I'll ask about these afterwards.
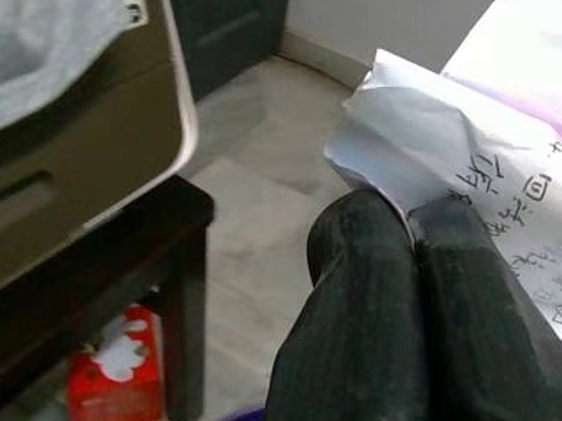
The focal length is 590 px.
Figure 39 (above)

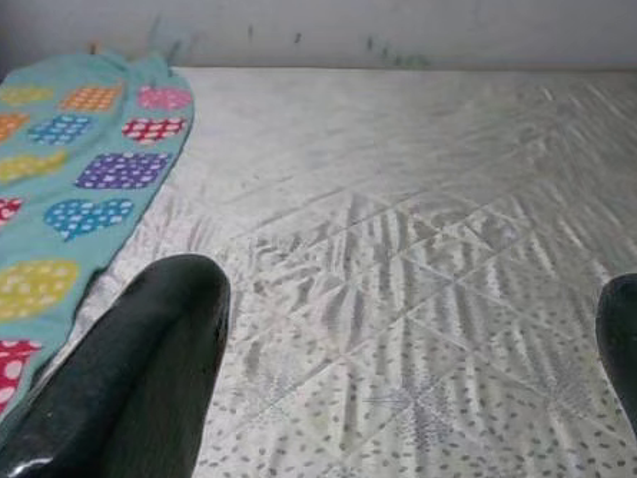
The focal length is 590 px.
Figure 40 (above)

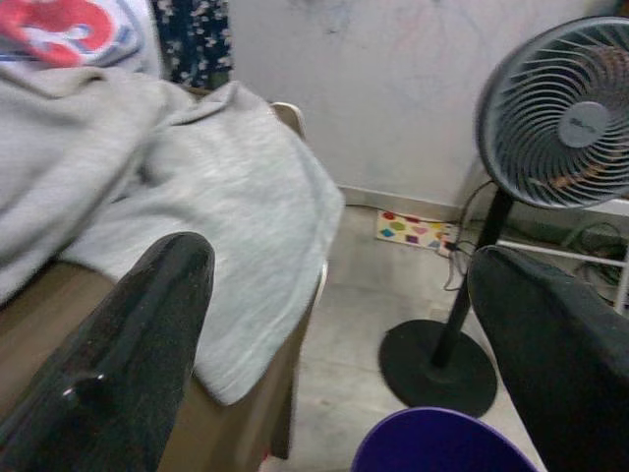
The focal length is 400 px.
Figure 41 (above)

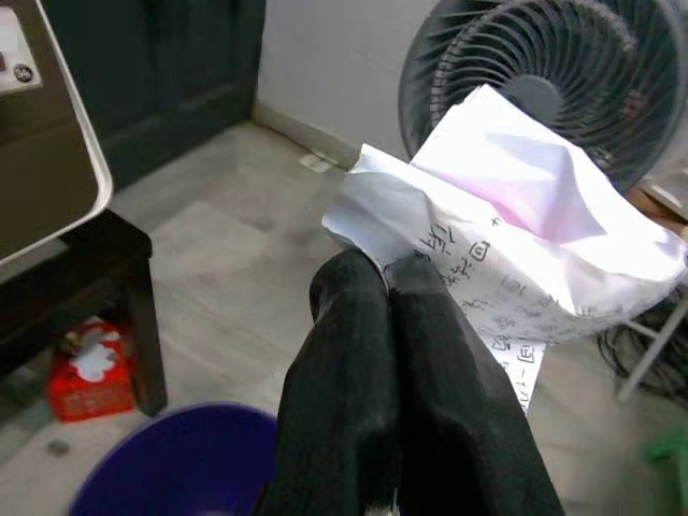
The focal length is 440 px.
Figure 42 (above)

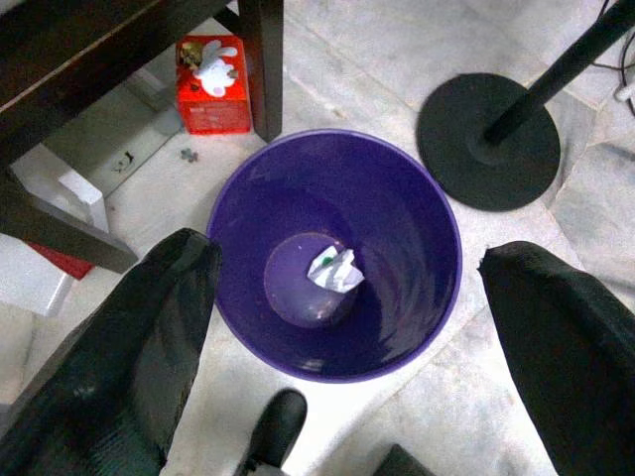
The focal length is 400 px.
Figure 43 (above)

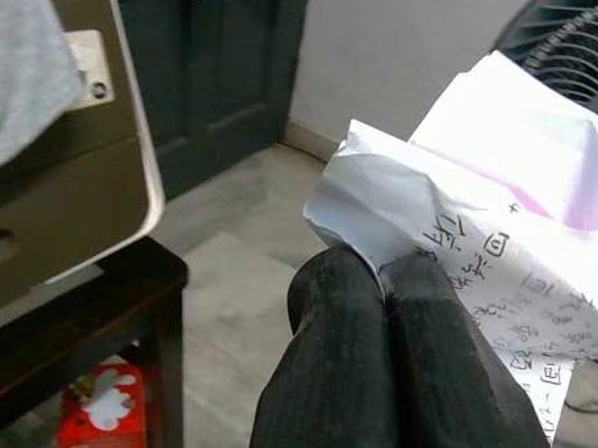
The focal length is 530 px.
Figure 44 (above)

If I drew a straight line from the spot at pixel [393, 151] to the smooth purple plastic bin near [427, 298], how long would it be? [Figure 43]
roughly 173 mm
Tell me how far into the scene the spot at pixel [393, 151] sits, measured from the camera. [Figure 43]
The spot at pixel [393, 151] sits about 434 mm away.
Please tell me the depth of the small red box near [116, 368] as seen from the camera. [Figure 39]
About 788 mm.
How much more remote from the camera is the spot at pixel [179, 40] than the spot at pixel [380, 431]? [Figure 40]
I'd say 951 mm.
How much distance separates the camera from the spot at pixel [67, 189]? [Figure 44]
386 mm from the camera.
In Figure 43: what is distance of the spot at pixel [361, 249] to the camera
It's about 661 mm away.
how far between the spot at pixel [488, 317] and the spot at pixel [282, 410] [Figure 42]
Approximately 61 mm.
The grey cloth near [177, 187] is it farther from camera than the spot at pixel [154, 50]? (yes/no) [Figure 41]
no
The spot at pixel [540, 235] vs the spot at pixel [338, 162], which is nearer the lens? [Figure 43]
The spot at pixel [338, 162] is nearer the lens.
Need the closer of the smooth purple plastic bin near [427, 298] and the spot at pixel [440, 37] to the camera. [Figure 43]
The smooth purple plastic bin near [427, 298] is nearer.
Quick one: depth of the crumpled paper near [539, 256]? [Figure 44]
Its depth is about 93 mm.
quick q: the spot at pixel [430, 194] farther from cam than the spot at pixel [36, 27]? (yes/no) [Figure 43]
yes
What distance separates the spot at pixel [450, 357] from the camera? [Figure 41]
It's 954 mm away.
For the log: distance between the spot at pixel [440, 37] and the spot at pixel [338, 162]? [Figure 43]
It's about 515 mm.
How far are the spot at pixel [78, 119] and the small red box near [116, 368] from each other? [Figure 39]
That's roughly 498 mm.
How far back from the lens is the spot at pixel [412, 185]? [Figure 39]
Approximately 96 mm.
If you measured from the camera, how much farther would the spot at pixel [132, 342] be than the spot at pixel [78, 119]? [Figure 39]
Approximately 444 mm.
